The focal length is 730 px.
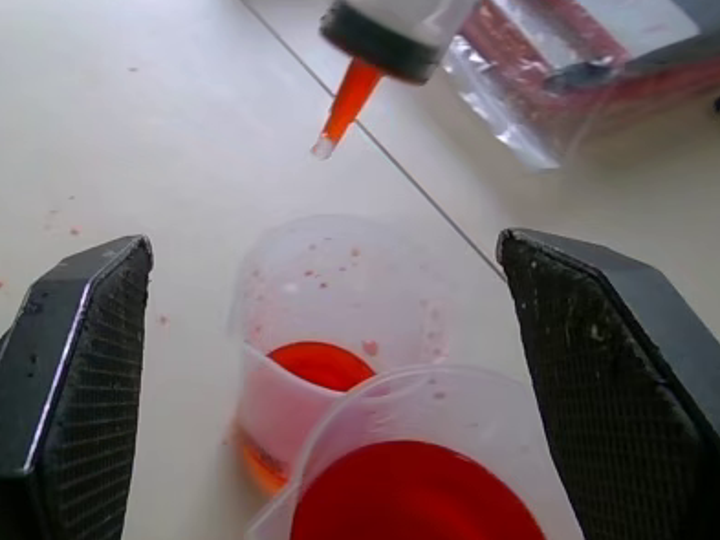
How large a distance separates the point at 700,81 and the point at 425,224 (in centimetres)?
19.7

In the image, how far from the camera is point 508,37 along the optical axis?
1.370 ft

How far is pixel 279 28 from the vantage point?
440 mm

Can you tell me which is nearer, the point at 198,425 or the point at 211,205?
the point at 198,425

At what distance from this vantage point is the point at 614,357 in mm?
75

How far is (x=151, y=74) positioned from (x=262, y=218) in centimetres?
12.0

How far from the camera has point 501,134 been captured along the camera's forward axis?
1.340 ft

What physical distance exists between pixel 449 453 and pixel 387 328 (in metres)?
0.10

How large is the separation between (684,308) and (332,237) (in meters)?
0.28

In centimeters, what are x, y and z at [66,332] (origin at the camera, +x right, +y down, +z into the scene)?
(-2.8, 0.6, 6.8)

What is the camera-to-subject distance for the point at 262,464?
26.6cm

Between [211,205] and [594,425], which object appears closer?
[594,425]

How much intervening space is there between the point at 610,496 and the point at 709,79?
42.9 cm

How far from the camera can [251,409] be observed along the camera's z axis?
0.906ft

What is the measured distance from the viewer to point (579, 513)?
0.09 metres

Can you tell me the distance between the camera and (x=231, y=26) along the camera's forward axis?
0.43 m

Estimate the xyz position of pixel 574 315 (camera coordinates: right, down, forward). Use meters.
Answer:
(0.023, 0.005, 0.083)

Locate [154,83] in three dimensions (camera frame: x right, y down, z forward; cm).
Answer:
(-11.4, -10.4, 39.1)

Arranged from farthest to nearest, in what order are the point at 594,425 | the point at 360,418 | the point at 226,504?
the point at 226,504 → the point at 360,418 → the point at 594,425

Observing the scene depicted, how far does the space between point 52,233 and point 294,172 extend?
0.12 metres

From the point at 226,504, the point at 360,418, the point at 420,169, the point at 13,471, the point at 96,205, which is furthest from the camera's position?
the point at 420,169

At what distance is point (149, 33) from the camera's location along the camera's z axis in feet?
1.36

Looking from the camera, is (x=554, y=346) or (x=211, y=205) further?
(x=211, y=205)
